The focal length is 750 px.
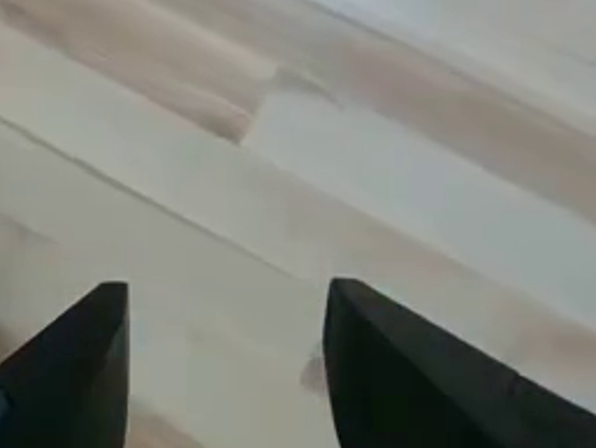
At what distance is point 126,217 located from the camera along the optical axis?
1.243 feet

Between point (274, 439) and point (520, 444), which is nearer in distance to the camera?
point (520, 444)

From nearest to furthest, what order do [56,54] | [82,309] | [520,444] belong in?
[520,444]
[82,309]
[56,54]

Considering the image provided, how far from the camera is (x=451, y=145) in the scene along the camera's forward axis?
381 millimetres

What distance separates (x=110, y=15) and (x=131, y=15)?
0.44 inches

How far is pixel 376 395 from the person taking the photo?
0.288 ft

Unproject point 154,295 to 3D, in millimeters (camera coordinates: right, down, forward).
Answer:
(-74, 37, 380)

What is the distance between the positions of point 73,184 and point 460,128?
19.5 centimetres

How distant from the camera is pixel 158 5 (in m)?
0.376

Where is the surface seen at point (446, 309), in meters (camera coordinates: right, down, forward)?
(0.069, 0.041, 0.384)

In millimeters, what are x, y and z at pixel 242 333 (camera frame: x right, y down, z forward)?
(-29, 55, 382)

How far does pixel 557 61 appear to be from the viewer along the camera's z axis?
1.250 ft

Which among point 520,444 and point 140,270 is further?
point 140,270

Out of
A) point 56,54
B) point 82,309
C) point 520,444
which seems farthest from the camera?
point 56,54

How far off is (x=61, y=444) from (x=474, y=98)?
345 mm

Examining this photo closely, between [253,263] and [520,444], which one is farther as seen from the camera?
[253,263]

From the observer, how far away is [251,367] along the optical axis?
0.382 meters

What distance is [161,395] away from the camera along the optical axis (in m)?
0.382

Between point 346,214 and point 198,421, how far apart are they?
5.05 inches

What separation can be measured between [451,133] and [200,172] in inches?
4.85

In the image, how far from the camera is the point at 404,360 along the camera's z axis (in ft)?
0.267

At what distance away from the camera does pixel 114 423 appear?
88 millimetres

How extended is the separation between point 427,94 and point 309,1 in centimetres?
7.4
